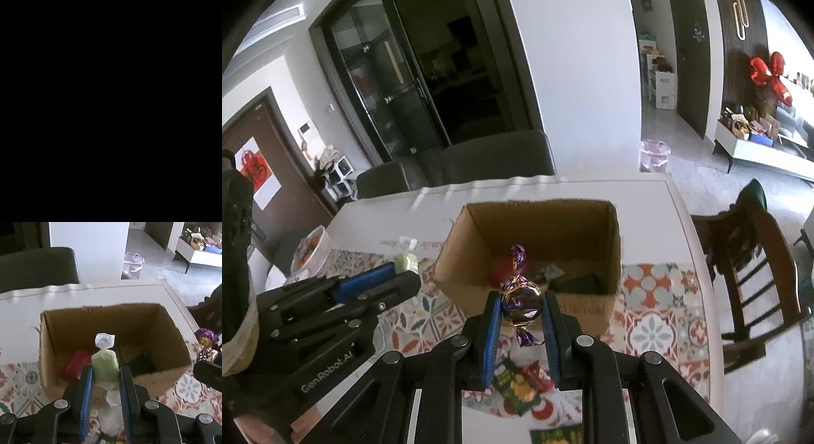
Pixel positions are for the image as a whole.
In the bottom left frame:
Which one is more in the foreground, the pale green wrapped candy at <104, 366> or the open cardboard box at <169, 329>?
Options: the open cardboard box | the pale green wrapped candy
the pale green wrapped candy
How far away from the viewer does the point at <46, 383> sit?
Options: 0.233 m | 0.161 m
0.233 m
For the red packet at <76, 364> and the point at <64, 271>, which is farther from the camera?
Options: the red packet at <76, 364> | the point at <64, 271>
the point at <64, 271>
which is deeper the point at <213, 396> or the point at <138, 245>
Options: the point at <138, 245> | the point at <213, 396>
the point at <138, 245>
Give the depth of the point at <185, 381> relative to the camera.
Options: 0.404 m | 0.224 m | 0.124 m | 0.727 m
0.404 m
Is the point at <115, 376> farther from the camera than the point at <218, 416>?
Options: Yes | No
No
